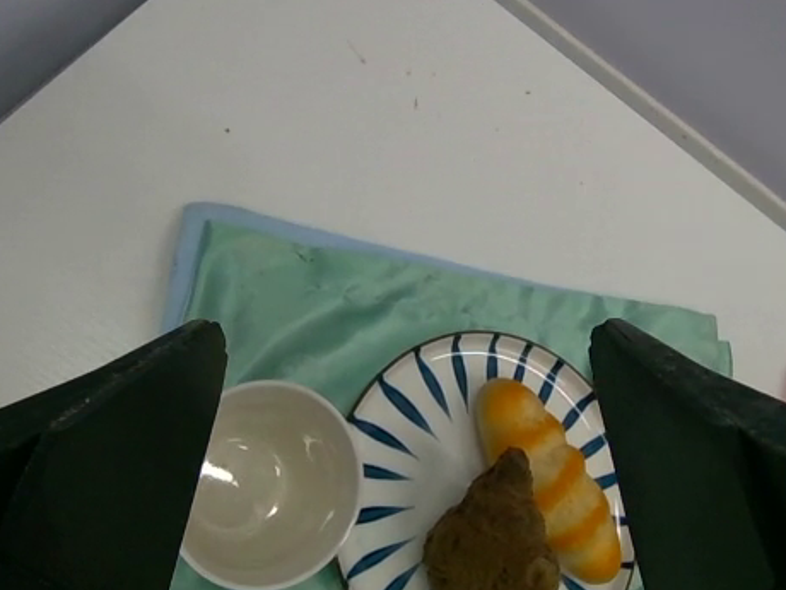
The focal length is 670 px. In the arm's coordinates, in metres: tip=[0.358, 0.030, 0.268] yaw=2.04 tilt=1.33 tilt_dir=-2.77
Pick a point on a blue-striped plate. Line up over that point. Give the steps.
Blue-striped plate: at (416, 433)
Spot straight below the gripper: (264, 455)
Error right in the image ≈ 0.091 m
Error up in the image ≈ 0.020 m
Image right, in the arm's axes = (cos(yaw), sin(yaw)) = (cos(2.04), sin(2.04)) = (-0.452, 0.892)
Image up, in the arm's axes = (-sin(yaw), cos(yaw)) = (-0.892, -0.452)
Move = error right × image right + error up × image up = 0.091 × (-0.452, 0.892) + 0.020 × (-0.892, -0.452) = (-0.059, 0.072) m
New position = tip + move = (0.358, 0.030) + (-0.059, 0.072) = (0.299, 0.102) m
Length of the move = √((-0.059)² + 0.072²) = 0.093 m
Lined up before the move (within 0.02 m)? 0.093 ≥ 0.02, so no
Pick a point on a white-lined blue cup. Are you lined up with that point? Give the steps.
White-lined blue cup: at (279, 488)
Spot straight below the gripper: (264, 455)
Error right in the image ≈ 0.009 m
Error up in the image ≈ -0.015 m
Image right, in the arm's axes = (cos(yaw), sin(yaw)) = (cos(2.04), sin(2.04)) = (-0.452, 0.892)
Image up, in the arm's axes = (-sin(yaw), cos(yaw)) = (-0.892, -0.452)
Move = error right × image right + error up × image up = 0.009 × (-0.452, 0.892) + (-0.015) × (-0.892, -0.452) = (0.009, 0.015) m
New position = tip + move = (0.358, 0.030) + (0.009, 0.015) = (0.367, 0.045) m
Length of the move = √(0.009² + 0.015²) = 0.017 m
Lined up (within 0.02 m)? 0.017 < 0.02, so yes
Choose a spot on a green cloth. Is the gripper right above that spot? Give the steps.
Green cloth: at (313, 317)
Spot straight below the gripper: (264, 455)
Error right in the image ≈ 0.026 m
Error up in the image ≈ 0.083 m
Image right, in the arm's axes = (cos(yaw), sin(yaw)) = (cos(2.04), sin(2.04)) = (-0.452, 0.892)
Image up, in the arm's axes = (-sin(yaw), cos(yaw)) = (-0.892, -0.452)
Move = error right × image right + error up × image up = 0.026 × (-0.452, 0.892) + 0.083 × (-0.892, -0.452) = (-0.086, -0.014) m
New position = tip + move = (0.358, 0.030) + (-0.086, -0.014) = (0.272, 0.016) m
Length of the move = √((-0.086)² + (-0.014)²) = 0.087 m
Lined up (within 0.02 m)? 0.087 ≥ 0.02, so no
